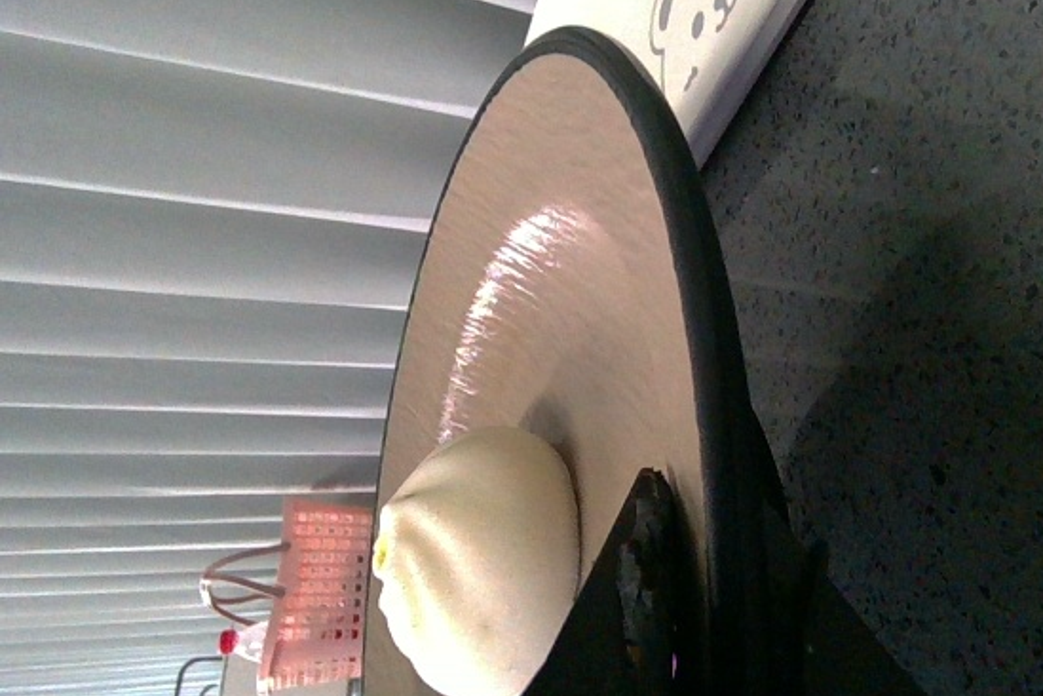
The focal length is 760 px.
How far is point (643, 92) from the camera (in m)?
0.105
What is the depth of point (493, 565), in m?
0.151
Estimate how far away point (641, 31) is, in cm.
32.3
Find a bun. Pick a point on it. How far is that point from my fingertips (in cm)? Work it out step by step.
Where the fingertips would meet: at (668, 491), depth ≈ 10.0 cm
Bun: at (485, 560), depth ≈ 15.1 cm
Forward = object depth − fingertip depth = 15.1 − 10.0 = 5.1 cm
Right of the fingertips ≈ -3.2 cm
Down from the fingertips ≈ 2.5 cm
Distance = √(forward² + right² + down²) = √(5.1² + (-3.2)² + 2.5²) = 6.5 cm
